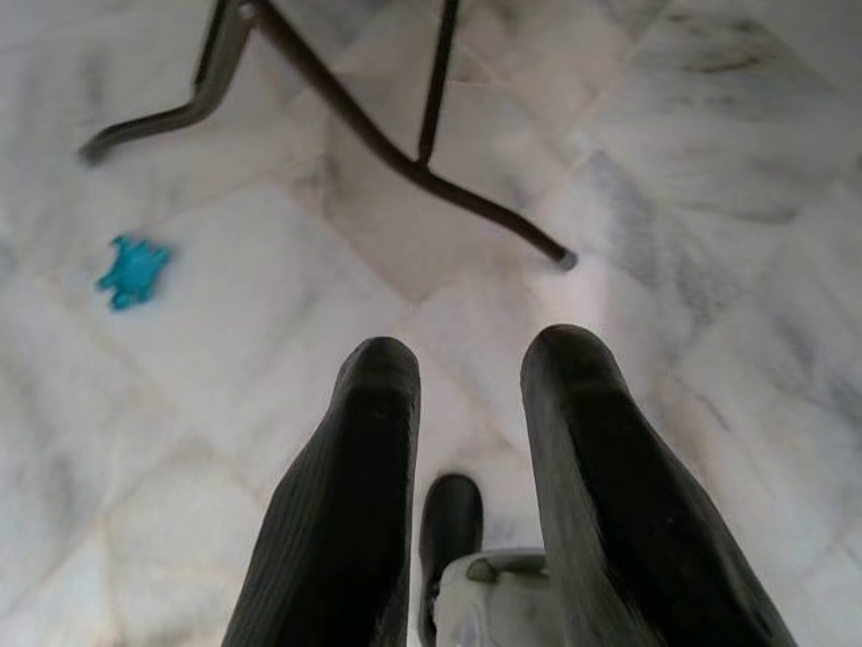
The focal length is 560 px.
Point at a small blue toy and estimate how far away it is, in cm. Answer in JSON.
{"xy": [139, 263], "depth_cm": 67.5}
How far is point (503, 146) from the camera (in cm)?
76.4
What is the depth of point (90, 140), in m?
0.741
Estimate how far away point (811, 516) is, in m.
0.668
